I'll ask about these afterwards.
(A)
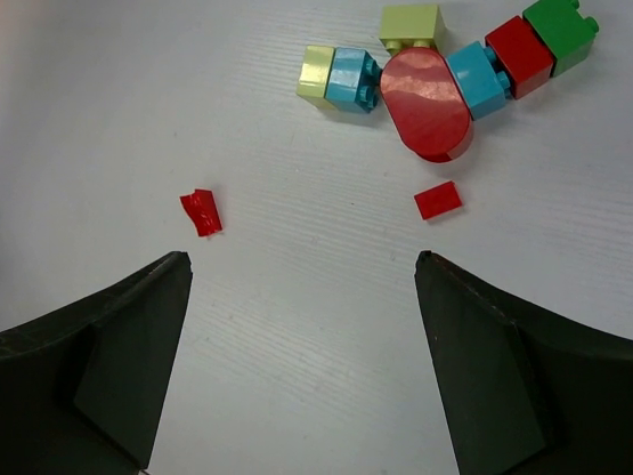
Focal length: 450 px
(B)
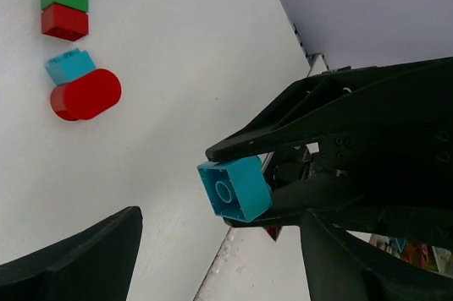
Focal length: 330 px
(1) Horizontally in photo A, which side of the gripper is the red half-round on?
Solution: Right
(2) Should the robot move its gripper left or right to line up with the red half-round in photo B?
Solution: Left
